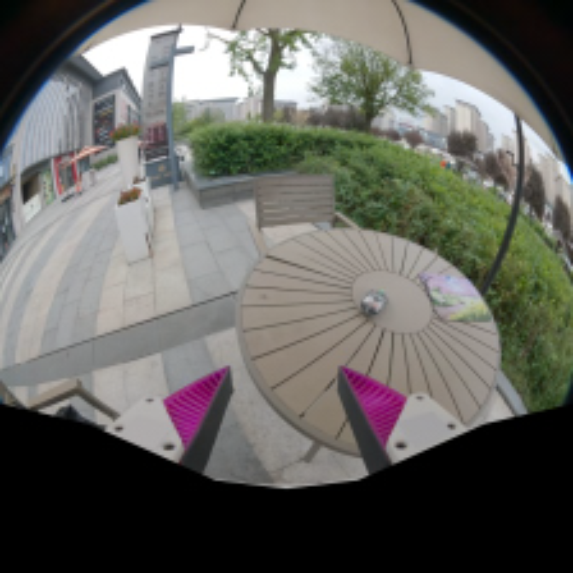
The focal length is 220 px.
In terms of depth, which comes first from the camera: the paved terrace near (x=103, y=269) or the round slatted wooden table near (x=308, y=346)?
The round slatted wooden table
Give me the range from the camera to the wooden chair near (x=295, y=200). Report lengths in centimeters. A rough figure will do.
Approx. 126 centimeters
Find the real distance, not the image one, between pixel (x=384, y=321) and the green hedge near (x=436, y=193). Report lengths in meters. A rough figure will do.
Approx. 2.34 meters
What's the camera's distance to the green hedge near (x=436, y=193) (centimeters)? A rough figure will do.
Approx. 196 centimeters
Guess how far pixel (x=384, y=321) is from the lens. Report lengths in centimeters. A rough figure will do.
Approx. 52 centimeters
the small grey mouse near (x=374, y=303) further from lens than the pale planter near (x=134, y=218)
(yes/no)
No
